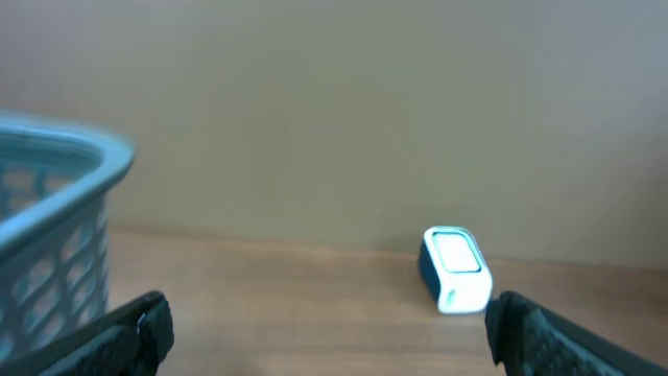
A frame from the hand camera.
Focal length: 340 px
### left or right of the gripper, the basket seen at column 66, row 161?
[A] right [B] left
B

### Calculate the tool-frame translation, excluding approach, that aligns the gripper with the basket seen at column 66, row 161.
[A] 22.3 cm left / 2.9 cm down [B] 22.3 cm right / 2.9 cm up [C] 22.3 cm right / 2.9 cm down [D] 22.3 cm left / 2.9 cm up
A

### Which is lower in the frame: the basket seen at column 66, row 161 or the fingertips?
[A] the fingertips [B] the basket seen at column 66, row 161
A

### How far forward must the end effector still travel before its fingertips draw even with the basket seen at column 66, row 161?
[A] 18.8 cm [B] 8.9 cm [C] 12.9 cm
A

